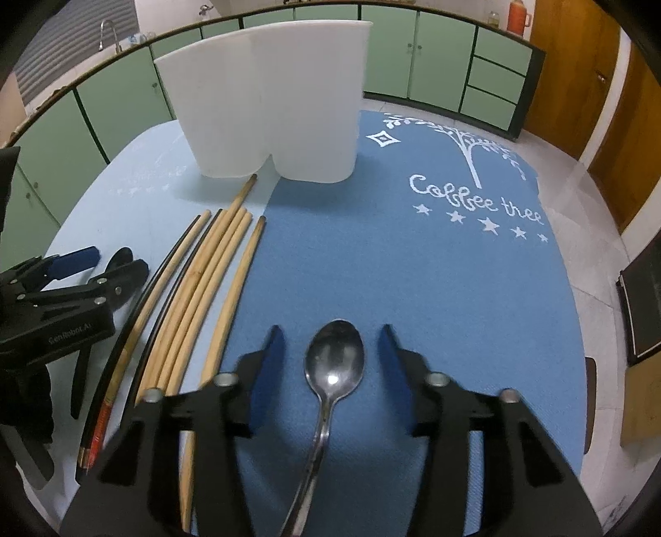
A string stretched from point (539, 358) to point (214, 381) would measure 17.6 cm.
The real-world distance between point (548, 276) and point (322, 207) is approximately 18.4 cm.
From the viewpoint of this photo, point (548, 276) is 14.2 cm away.
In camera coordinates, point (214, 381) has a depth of 7.4 cm.
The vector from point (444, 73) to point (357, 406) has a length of 182.8 cm.
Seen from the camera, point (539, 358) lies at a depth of 11.2 cm.
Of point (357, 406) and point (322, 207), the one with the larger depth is point (322, 207).
